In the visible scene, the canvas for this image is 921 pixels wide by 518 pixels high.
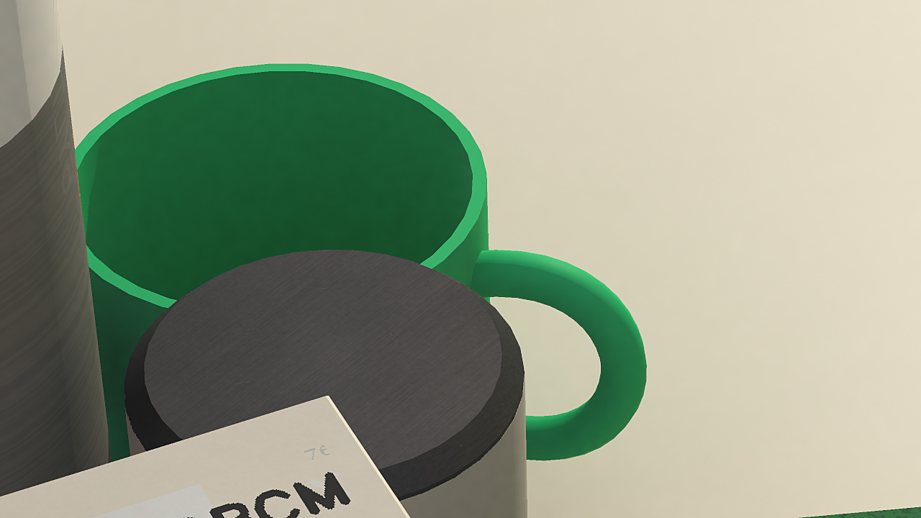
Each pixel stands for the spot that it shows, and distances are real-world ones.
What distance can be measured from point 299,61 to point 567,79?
72 millimetres

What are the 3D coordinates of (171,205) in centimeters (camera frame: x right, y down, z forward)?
(-6.6, -1.2, 76.2)

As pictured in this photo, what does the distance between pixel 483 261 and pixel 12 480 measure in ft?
0.403

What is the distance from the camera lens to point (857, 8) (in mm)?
904

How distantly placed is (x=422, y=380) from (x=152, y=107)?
155 millimetres

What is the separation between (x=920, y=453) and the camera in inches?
29.91

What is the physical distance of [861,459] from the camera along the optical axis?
29.87 inches

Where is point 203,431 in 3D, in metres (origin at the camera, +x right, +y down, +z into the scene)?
(-0.046, 0.031, 0.603)

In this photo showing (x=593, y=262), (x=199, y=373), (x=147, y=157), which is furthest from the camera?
(x=593, y=262)

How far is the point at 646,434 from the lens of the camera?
0.767 m

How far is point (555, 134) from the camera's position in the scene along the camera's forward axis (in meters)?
0.861

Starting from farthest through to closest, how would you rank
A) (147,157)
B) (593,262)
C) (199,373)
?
(593,262) → (147,157) → (199,373)

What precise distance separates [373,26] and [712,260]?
13.6 centimetres

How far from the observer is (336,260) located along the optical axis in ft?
2.106

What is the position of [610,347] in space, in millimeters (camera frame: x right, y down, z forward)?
(32, 19, 710)

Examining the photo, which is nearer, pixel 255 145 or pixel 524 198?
pixel 255 145

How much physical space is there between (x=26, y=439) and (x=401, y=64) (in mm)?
275

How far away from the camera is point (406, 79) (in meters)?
0.883

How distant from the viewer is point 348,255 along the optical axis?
643mm

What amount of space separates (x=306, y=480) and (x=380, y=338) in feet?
0.332

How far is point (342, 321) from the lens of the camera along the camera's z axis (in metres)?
0.627

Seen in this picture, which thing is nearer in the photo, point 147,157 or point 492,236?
point 147,157

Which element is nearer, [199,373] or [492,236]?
[199,373]
